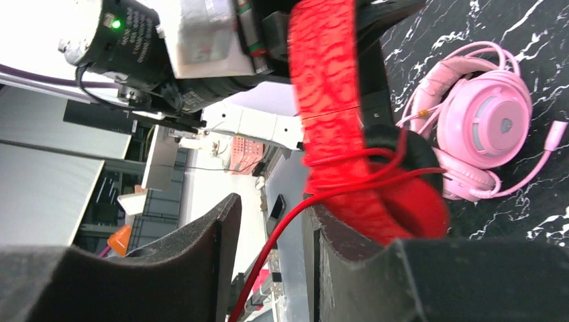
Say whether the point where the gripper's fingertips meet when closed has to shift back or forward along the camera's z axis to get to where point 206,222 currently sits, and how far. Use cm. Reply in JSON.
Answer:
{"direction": "back", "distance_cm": 5.0}

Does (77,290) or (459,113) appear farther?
(459,113)

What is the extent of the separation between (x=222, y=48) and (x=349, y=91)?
0.064 m

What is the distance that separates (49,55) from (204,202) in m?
2.285

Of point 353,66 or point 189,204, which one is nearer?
point 353,66

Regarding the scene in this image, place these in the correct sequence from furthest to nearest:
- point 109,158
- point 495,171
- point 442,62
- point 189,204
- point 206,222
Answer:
point 109,158
point 189,204
point 442,62
point 495,171
point 206,222

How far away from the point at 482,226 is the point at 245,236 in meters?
2.448

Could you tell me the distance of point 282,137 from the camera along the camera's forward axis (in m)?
0.571

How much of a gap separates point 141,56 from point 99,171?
355.2 centimetres

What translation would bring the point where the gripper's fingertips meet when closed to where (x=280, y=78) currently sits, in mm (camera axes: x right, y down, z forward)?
(5, -75, 46)

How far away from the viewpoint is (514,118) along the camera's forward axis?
1.031 feet

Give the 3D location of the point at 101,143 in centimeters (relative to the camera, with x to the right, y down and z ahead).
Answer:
(-207.2, -22.8, 326.1)

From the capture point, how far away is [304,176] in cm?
85.9

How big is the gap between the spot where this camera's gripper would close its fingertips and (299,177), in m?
0.741

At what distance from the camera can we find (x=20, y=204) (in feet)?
9.305

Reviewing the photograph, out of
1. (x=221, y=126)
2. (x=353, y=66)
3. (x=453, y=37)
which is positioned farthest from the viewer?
(x=221, y=126)

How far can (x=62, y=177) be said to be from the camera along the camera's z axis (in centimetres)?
303.1

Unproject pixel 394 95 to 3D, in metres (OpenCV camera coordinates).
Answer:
(0.216, -0.135, 0.573)

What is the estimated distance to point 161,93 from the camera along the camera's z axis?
240 millimetres

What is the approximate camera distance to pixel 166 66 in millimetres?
204

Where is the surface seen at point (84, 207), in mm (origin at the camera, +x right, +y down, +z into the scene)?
(-2085, 454, 3001)

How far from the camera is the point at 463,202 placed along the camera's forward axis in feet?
1.314

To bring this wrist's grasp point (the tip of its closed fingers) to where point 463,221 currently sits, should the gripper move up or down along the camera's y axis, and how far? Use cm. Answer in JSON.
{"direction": "down", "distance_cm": 6.1}

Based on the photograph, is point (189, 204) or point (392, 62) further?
point (189, 204)

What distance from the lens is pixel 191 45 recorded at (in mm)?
130

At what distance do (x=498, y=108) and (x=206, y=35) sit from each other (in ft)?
1.036

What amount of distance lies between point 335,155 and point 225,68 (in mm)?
76
